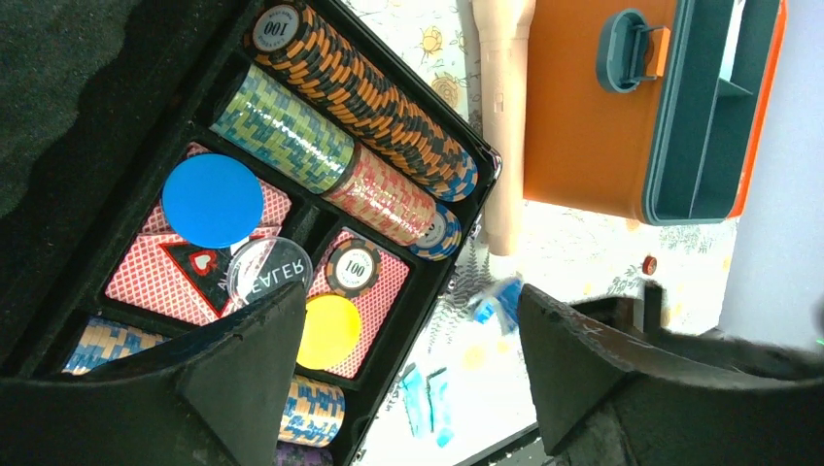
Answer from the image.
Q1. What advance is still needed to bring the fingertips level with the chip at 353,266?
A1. 81 millimeters.

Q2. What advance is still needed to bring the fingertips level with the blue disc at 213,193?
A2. 77 millimeters.

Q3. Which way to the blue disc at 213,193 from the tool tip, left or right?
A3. Left.

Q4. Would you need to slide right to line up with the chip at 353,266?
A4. No.

